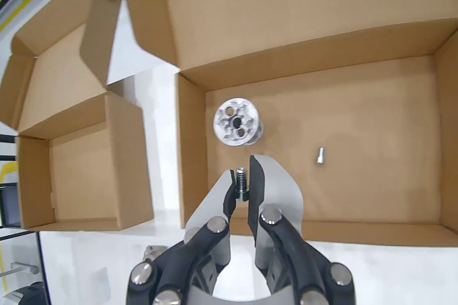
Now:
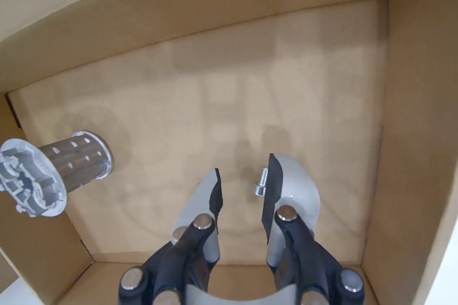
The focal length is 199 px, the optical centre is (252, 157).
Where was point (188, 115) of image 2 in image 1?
[321, 105]
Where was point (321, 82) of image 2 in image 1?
[402, 90]
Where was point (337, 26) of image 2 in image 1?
[409, 64]
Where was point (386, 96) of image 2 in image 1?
[441, 97]
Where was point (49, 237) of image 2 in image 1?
[202, 176]
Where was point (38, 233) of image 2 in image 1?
[199, 170]
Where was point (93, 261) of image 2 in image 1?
hidden
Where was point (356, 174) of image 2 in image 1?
[428, 145]
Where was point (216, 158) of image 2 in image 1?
[333, 132]
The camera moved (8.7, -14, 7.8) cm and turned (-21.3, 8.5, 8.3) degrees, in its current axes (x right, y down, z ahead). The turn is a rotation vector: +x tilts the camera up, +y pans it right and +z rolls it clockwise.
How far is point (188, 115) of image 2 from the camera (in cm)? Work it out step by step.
Same point in image 1: (321, 105)
Lens distortion: small
Without the rotation = (321, 105) rotated by (21.3, -8.5, -8.3) degrees = (284, 8)
Shift in y = 8 - 115 = -107 px
Pixels from centre = 8 - 157 = -149 px
Depth = (focal length × move down - pixels from centre × move ahead) / shift = (199 × (-14) - (-149) × 7.8) / (-107) = (-2786 - (-1162.2)) / (-107) = -1623.8 / (-107) = 15.2 cm
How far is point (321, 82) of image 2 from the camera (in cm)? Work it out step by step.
Same point in image 1: (402, 90)
Lens distortion: too large to triangulate
Depth by eye ≈ 12.8 cm
